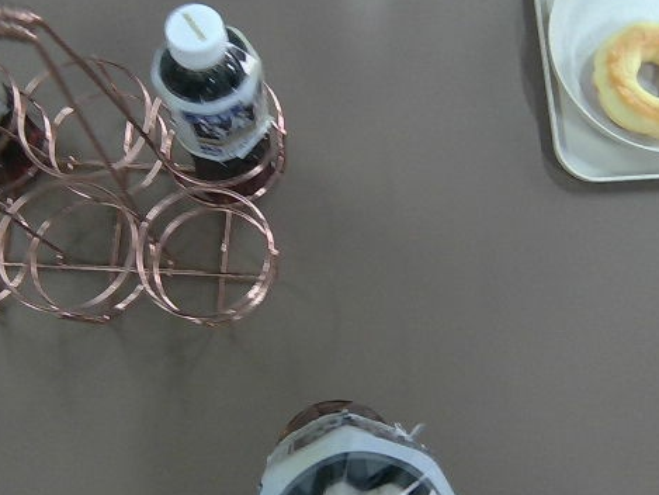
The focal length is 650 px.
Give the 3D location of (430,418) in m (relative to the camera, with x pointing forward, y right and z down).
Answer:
(0.530, 0.081, 0.137)

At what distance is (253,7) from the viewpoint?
601 mm

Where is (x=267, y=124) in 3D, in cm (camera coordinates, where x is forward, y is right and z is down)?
(48.3, -4.6, -9.1)

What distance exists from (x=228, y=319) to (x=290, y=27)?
27.3 centimetres

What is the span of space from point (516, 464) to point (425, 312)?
138 mm

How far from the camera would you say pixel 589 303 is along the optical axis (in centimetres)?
55.1

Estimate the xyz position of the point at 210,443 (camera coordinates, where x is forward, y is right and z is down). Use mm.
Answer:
(523, -95, 156)

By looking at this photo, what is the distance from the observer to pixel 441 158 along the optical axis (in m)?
0.575

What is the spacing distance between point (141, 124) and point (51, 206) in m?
0.105

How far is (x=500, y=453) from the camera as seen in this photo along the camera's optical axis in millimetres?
525

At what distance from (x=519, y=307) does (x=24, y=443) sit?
16.36 inches

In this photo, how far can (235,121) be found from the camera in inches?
17.11

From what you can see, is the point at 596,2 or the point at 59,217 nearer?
the point at 59,217

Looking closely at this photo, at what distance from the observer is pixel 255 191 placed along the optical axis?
547mm

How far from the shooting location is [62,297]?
544mm

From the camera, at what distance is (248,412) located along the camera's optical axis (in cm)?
52.8

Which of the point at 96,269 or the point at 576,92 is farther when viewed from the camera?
the point at 576,92

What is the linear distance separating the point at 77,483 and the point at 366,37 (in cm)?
45.1

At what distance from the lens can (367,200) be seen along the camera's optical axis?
0.566 meters

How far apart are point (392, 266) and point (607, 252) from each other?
183mm

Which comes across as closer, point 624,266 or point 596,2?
point 624,266
